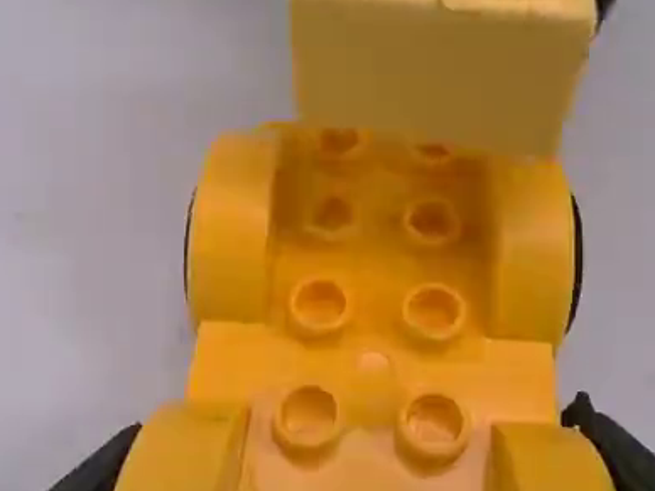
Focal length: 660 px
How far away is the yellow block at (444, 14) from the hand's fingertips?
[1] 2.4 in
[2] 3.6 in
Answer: [1] 2.4 in
